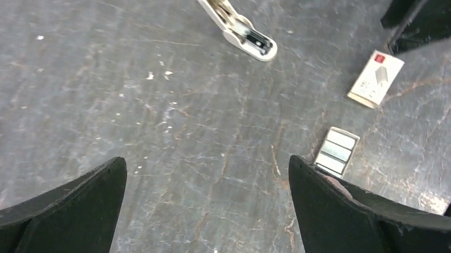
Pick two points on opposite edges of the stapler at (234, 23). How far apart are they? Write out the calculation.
Actual size ≈ 3.1 cm
Edges: (223, 35), (242, 15)
Size in pixels = √((242 - 223)² + (35 - 15)²) = 28 px
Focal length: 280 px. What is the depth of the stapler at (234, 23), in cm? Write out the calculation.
Depth = focal length · actual size / size in pixels = 280 · 3.1 / 28 = 31.0 cm
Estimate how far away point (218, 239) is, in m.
0.30
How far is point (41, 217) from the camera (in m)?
0.07
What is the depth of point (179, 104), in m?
0.35
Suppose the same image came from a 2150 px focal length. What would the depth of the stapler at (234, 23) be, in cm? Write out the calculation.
Depth = focal length · actual size / size in pixels = 2150 · 3.1 / 28 = 238.0 cm
